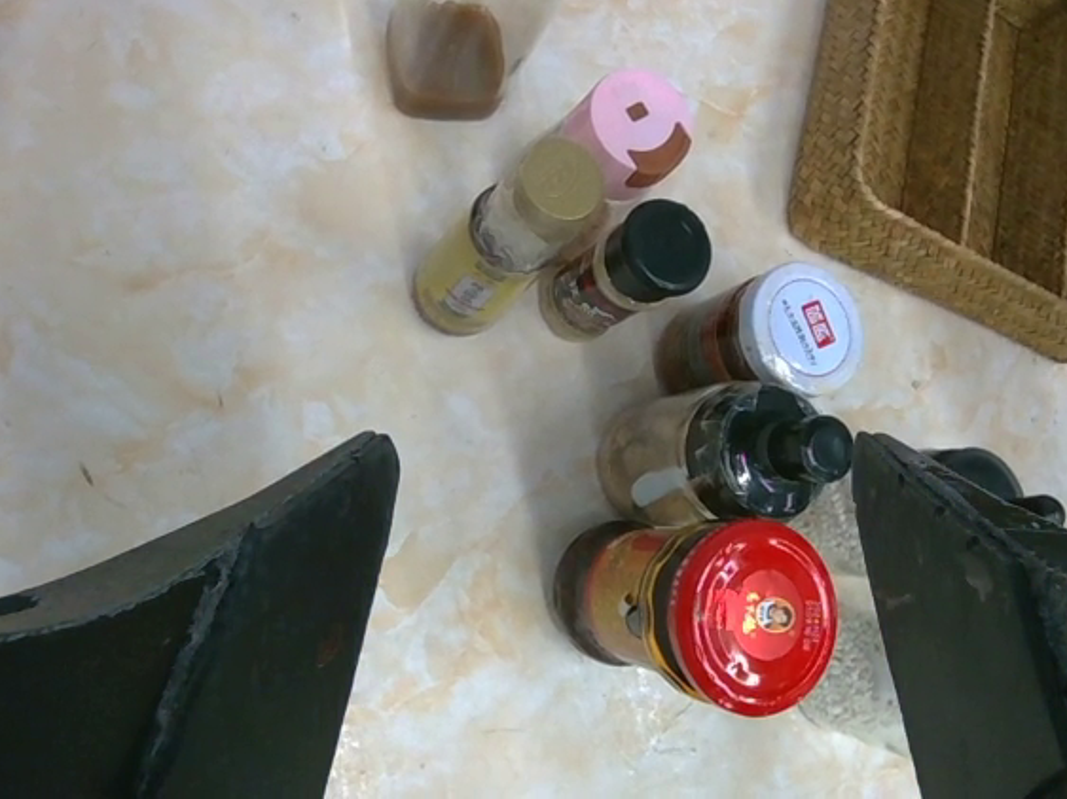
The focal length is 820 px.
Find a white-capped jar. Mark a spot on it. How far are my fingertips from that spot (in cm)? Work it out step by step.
Where the fingertips would meet: pixel (619, 451), depth ≈ 14.9 cm
White-capped jar: pixel (776, 334), depth ≈ 35.6 cm
Ahead = object depth − fingertip depth = 35.6 − 14.9 = 20.7 cm
Right of the fingertips ≈ 6.8 cm
Down from the fingertips ≈ -2.4 cm
Distance = √(ahead² + right² + down²) = √(20.7² + 6.8² + (-2.4)²) = 21.9 cm
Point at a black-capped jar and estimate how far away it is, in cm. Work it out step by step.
Location: (649, 260)
Opposite edges: (607, 236), (642, 311)
Apparent size = √((642 − 607)² + (311 − 236)²) = 83 px
Actual size ≈ 3.6 cm
Depth = focal length × actual size / apparent size = 820 × 3.6 / 83 = 35.6 cm
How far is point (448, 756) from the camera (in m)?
0.359
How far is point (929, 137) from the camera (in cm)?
53.2
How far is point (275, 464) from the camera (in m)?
0.353
